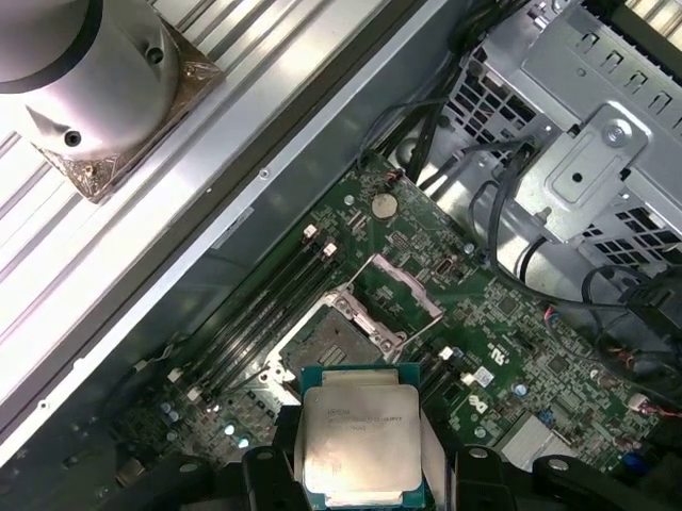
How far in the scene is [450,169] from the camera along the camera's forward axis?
0.349 m

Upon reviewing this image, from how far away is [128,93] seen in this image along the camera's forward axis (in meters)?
0.312

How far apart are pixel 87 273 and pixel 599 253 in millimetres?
425

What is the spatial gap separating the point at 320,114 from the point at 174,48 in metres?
0.240

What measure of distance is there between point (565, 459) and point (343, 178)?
0.262m

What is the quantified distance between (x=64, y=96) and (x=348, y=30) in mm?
230

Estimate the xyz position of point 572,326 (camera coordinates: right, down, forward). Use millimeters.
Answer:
(186, 53, 333)

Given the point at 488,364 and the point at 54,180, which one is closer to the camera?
the point at 488,364

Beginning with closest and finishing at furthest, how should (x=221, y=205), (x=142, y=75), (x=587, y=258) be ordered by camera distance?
(x=221, y=205)
(x=142, y=75)
(x=587, y=258)

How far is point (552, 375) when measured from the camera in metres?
0.321

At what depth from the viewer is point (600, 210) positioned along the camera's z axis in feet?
0.818

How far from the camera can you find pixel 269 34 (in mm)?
372

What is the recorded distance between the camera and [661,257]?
0.281 meters

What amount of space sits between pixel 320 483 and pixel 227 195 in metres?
0.121

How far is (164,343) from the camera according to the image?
0.306 meters

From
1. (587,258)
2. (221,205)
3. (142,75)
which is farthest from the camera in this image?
(587,258)

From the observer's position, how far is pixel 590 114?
0.254 meters

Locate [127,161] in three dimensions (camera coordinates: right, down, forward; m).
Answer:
(-0.178, -0.084, 0.355)

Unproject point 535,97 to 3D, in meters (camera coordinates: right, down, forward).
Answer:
(0.120, -0.100, 0.256)

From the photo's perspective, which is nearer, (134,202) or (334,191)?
(334,191)

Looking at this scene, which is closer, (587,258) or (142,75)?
(142,75)

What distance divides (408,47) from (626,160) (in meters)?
0.155

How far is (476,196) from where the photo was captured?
303 mm
